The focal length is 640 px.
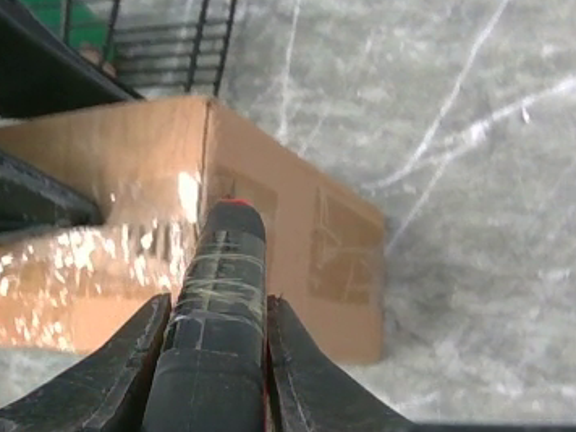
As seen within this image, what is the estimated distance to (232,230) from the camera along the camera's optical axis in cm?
15.5

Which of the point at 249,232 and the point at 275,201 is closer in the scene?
the point at 249,232

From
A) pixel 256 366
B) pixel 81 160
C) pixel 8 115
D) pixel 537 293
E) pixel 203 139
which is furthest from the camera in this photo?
pixel 537 293

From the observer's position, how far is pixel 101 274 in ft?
0.806

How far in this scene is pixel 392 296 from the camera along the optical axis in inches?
16.55

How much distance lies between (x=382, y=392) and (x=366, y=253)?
0.303ft

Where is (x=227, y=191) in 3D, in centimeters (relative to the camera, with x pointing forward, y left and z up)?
(24.8, 2.4, 0.9)

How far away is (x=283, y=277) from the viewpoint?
0.945 ft

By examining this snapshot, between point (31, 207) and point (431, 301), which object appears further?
point (431, 301)

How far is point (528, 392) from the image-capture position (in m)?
0.374

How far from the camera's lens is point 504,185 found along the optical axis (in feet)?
1.339

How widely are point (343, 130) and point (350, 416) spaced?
15.52 inches

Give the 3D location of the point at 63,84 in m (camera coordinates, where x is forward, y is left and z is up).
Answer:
(0.289, 0.104, 0.061)

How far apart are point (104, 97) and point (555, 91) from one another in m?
0.278

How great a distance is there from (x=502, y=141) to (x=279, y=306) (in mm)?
316

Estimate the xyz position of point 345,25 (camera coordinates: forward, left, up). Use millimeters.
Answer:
(485, -42, 143)

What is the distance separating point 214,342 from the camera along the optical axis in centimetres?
10.9

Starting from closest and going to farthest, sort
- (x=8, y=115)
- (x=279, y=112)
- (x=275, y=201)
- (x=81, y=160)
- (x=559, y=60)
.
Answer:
(x=81, y=160)
(x=275, y=201)
(x=8, y=115)
(x=559, y=60)
(x=279, y=112)

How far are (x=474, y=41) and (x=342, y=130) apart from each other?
0.347ft

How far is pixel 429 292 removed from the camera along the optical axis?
1.350 ft

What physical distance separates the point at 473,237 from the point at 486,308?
4.5 cm

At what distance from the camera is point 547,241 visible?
1.278 feet

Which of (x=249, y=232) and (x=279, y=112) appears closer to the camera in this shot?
(x=249, y=232)
